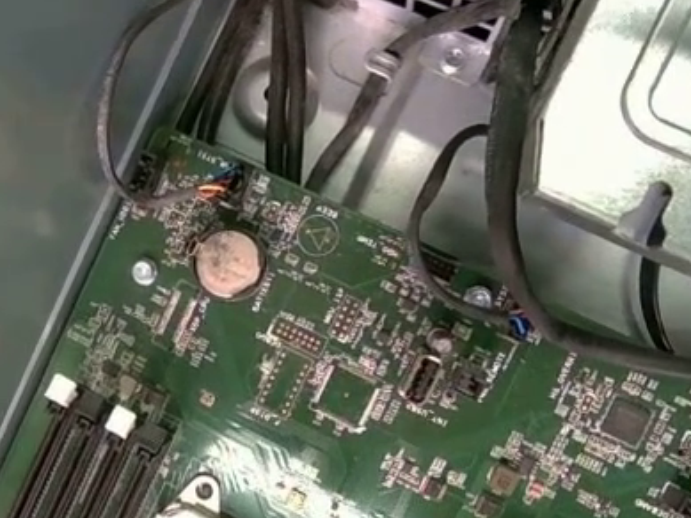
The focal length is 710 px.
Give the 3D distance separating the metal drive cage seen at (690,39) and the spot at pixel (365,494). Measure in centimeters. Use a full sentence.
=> From the metal drive cage seen at (690,39) to the spot at pixel (365,494) it is 14.5 cm.
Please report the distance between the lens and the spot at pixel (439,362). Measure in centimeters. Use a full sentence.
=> From the viewpoint of this photo, the spot at pixel (439,362) is 19.8 cm away.
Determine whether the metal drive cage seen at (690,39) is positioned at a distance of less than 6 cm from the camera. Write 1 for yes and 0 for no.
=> 0
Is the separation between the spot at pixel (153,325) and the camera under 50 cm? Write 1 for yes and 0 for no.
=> 1
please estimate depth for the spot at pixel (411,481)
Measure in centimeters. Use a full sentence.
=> Measured from the camera, the spot at pixel (411,481) is 21.0 cm away.
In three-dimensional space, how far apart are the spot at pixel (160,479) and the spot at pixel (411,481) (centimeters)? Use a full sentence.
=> A string stretched from the spot at pixel (160,479) to the spot at pixel (411,481) would measure 7.6 cm.
